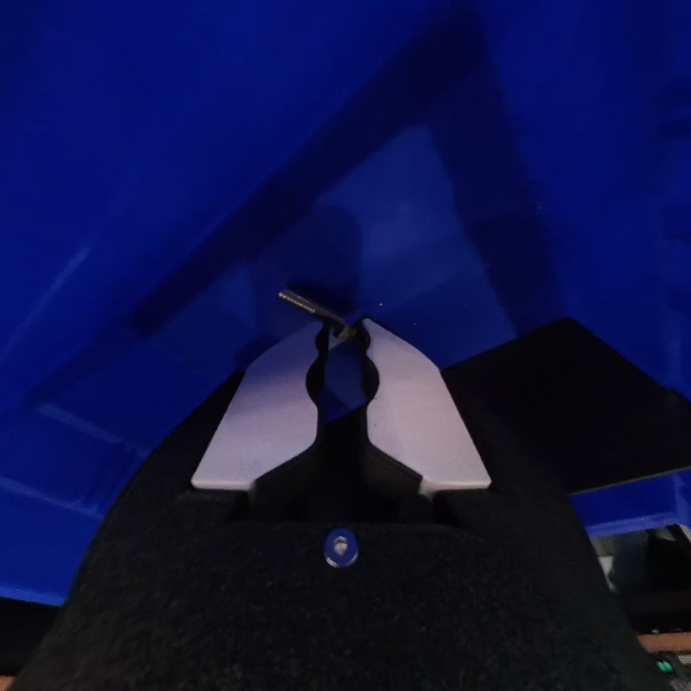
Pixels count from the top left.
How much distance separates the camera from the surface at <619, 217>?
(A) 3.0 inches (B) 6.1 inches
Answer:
(A)
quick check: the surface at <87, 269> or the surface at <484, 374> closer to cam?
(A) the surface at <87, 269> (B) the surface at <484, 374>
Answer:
(A)
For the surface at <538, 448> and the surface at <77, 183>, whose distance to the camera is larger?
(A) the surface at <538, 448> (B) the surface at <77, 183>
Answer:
(A)
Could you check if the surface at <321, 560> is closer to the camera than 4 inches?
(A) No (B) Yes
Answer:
(B)
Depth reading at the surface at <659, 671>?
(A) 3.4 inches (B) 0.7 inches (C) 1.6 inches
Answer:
(C)
